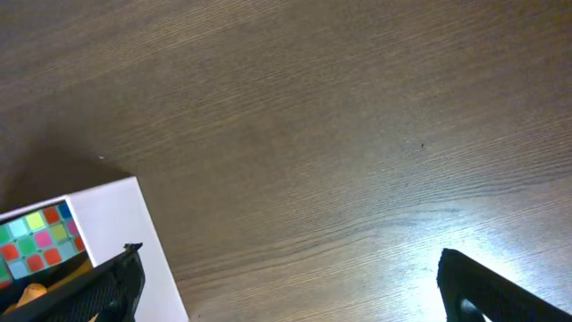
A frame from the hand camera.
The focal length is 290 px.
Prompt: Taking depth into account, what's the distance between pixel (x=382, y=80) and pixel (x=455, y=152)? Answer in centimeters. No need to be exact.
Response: 11 cm

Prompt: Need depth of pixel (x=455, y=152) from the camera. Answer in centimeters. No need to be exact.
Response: 32 cm

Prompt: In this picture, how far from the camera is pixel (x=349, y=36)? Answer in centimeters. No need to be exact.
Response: 31 cm

